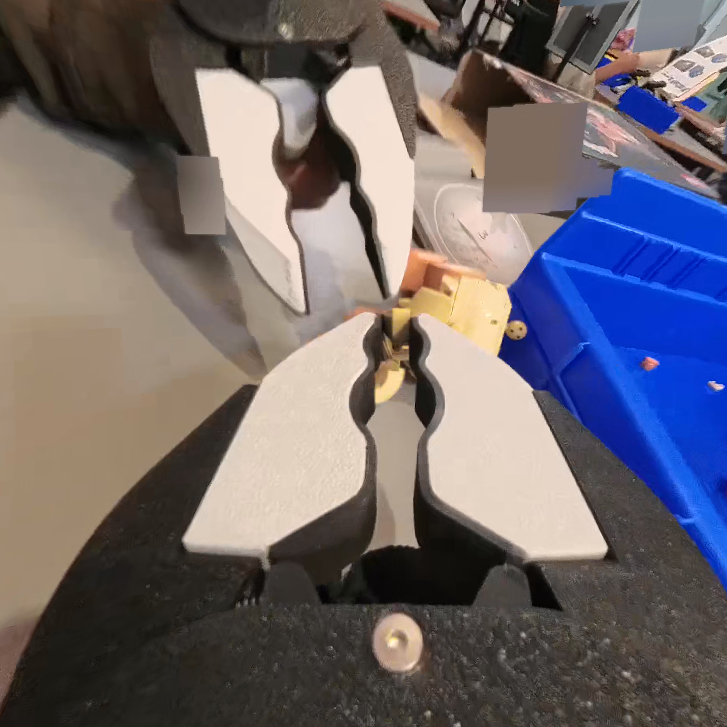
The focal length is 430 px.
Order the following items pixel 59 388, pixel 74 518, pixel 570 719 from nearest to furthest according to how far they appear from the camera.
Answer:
pixel 570 719 → pixel 74 518 → pixel 59 388

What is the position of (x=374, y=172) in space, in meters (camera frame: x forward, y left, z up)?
(0.162, -0.005, 0.075)

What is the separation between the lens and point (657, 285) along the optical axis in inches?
9.50

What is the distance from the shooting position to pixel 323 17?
0.16 metres

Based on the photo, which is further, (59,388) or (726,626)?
(59,388)

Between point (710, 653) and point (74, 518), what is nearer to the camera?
point (710, 653)

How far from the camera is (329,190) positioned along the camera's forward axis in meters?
0.23

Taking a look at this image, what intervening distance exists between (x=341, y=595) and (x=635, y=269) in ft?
0.74

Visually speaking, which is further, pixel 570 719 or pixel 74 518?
pixel 74 518

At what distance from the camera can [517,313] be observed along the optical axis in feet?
0.74

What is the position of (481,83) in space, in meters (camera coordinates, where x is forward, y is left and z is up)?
(0.557, -0.164, 0.387)

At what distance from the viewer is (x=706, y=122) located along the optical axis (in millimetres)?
3580

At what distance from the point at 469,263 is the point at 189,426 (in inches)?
9.33

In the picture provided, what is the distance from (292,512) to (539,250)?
197 mm

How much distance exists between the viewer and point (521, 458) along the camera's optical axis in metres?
0.08

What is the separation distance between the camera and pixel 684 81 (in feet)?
7.21

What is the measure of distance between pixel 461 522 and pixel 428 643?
0.065ft

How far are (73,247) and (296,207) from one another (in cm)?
11.0

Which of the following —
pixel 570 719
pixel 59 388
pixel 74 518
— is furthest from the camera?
pixel 59 388

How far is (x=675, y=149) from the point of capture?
6.731 feet

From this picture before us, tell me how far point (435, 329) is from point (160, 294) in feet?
0.53

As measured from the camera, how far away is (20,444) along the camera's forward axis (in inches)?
6.34

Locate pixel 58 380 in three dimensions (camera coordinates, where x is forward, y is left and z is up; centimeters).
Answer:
(17.9, 11.9, -0.6)
